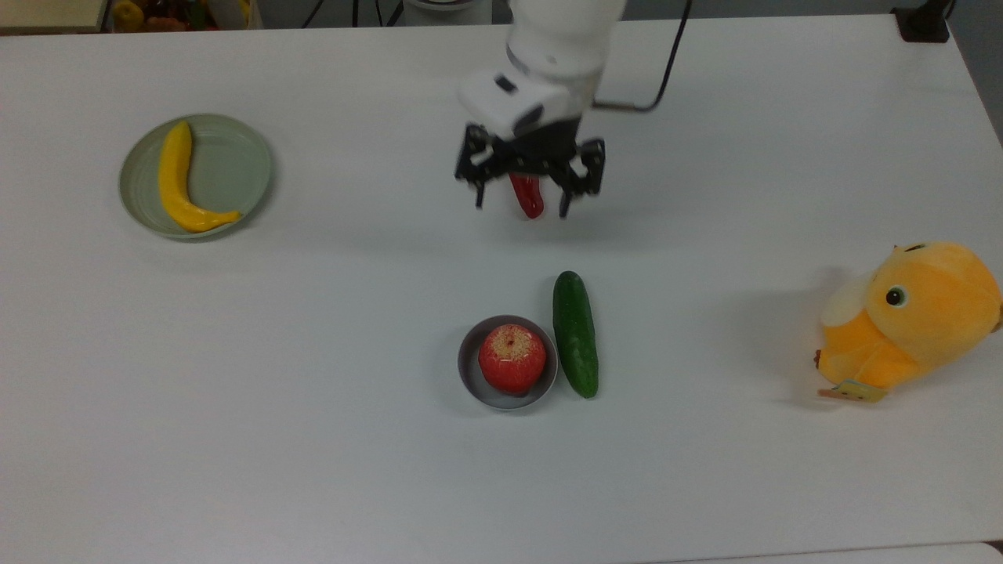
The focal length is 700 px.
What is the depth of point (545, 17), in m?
0.528
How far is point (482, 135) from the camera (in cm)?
68.0
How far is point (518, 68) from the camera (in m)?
0.577
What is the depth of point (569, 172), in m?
0.719
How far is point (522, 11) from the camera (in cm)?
54.5
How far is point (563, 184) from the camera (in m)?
0.711
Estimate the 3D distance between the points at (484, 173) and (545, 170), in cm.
6.4
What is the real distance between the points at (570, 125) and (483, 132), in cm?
9.4
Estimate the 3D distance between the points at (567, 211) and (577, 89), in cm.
19.7
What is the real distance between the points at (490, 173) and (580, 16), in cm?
21.3
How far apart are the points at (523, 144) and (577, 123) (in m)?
0.053
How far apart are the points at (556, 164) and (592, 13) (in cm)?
19.3
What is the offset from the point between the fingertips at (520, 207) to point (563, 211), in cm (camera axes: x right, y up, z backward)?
4.6, -0.6, 1.5
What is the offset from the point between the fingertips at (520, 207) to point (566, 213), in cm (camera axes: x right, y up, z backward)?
5.0, -0.7, 0.6
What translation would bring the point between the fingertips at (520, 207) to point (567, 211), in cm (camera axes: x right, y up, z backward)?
5.1, -0.6, 0.7
